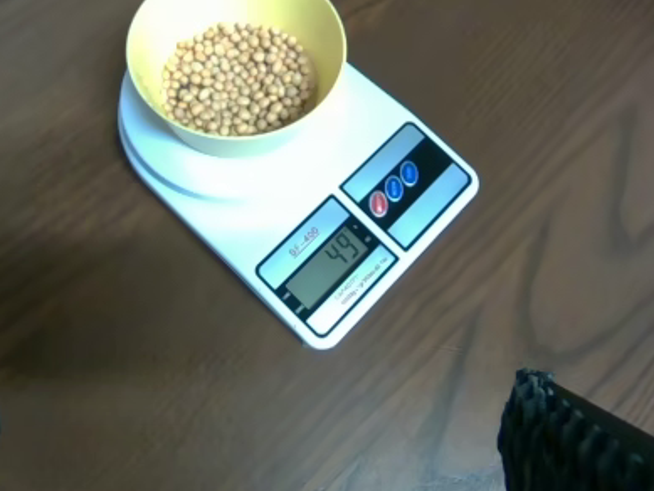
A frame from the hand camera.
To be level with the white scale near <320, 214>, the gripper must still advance 22.0 cm.
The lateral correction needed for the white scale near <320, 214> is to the right.
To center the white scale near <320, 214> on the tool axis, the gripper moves 4.1 cm to the right and 6.9 cm down.
